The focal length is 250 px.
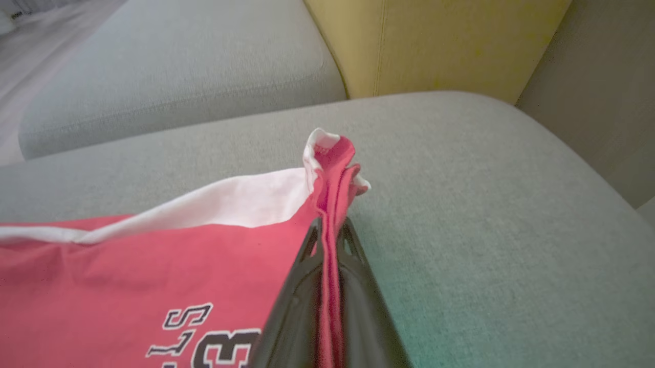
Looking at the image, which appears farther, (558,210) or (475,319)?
(558,210)

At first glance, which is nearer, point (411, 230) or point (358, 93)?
point (411, 230)

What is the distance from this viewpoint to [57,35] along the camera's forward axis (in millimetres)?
1735

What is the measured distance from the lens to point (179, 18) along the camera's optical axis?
1.637 feet

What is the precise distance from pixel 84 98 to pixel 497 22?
0.608 m

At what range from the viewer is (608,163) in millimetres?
355

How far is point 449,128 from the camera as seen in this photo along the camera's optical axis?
24.3cm

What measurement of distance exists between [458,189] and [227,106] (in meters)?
0.352

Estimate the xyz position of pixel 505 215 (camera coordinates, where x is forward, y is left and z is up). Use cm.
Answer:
(17.5, -12.4, -0.8)

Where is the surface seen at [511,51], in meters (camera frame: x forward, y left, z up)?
(0.359, -0.269, 0.225)

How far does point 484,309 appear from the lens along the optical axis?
0.138 meters

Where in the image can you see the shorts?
[153, 276]

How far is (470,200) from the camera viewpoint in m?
0.183

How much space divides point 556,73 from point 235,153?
514 millimetres

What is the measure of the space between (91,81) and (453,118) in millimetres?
539

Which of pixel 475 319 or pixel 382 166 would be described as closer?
pixel 475 319

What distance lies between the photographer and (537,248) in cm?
15.9

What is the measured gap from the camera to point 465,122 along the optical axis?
9.80 inches
